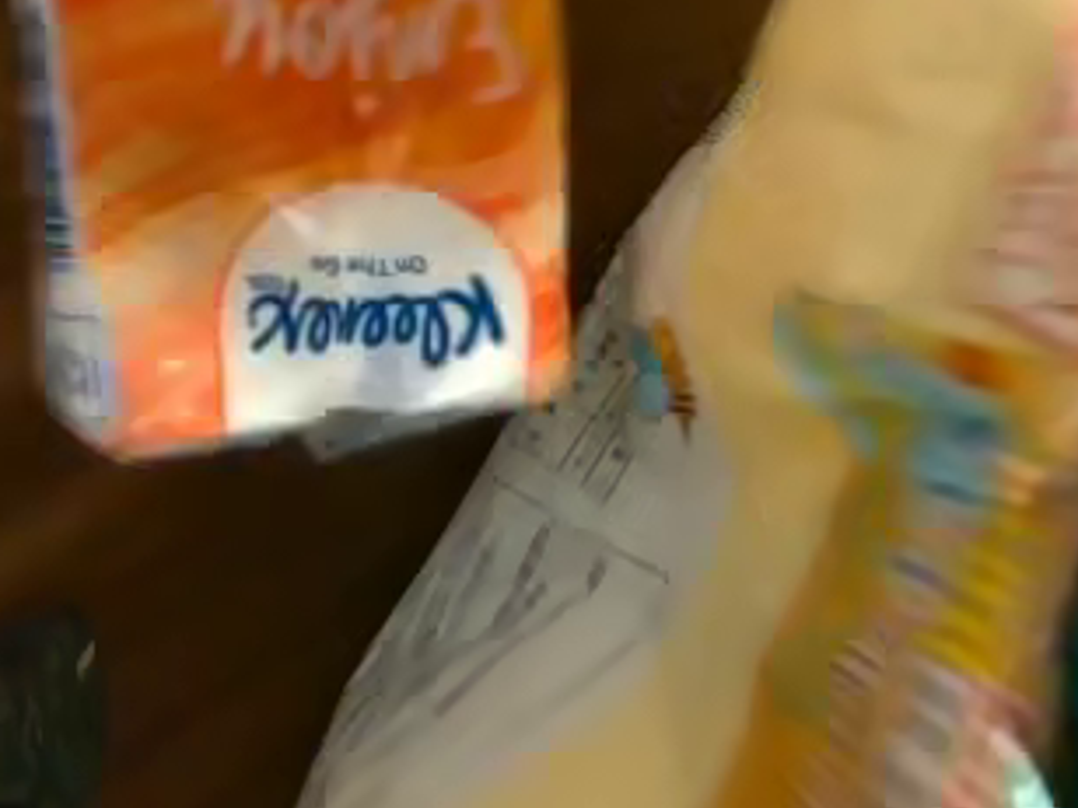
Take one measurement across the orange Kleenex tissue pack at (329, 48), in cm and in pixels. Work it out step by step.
True size ≈ 5.5 cm
Edge pixels: (27, 63), (558, 38)
Size in the image = √((558 - 27)² + (63 - 38)²) = 532 px
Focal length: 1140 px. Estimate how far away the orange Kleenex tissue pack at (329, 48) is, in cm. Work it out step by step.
Distance = focal length · true size / size in the image = 1140 · 5.5 / 532 = 11.8 cm
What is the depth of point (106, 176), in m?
0.106
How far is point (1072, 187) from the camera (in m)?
0.103
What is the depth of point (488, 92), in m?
0.128
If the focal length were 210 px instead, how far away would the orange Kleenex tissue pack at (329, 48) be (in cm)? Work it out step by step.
Distance = focal length · true size / size in the image = 210 · 5.5 / 532 = 2.2 cm
